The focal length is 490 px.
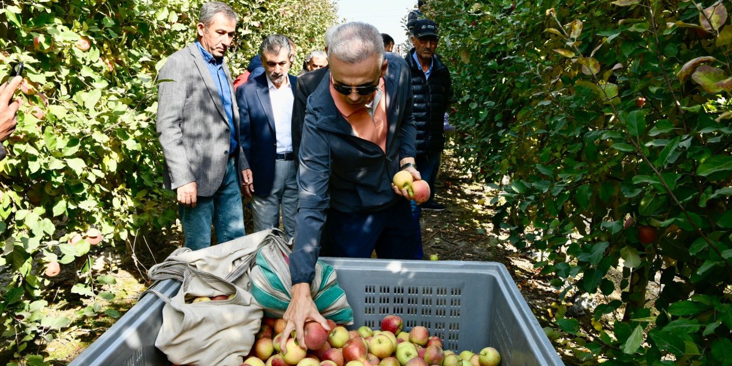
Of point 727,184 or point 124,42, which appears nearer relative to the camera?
point 727,184

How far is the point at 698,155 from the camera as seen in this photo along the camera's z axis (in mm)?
1171

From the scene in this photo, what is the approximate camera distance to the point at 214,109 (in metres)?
3.16

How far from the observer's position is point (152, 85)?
278cm

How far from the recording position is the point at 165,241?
16.2 ft

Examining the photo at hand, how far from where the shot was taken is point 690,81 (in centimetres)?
136

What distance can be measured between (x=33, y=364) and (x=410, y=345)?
1654 millimetres

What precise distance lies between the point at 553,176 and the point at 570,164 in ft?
0.53

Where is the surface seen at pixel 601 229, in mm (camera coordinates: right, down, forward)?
(734, 144, 1528)

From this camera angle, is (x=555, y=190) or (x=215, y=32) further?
(x=215, y=32)

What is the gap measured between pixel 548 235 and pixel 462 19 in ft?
12.6

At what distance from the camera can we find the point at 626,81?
169cm

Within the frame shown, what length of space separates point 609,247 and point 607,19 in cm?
108

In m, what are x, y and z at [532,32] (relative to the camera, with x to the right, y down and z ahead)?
(1.07, -0.97, 3.16)

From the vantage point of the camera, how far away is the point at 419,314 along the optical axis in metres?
1.92

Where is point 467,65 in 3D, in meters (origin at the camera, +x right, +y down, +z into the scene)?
(1.17, -1.36, 5.66)

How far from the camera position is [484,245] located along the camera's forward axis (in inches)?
202

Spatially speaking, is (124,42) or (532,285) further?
(532,285)

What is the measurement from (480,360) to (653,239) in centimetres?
71

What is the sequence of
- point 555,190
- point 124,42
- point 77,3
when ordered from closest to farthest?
1. point 555,190
2. point 77,3
3. point 124,42

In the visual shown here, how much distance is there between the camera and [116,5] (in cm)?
284

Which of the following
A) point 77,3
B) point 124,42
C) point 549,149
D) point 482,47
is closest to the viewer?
point 549,149

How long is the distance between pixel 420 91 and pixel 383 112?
2.61m
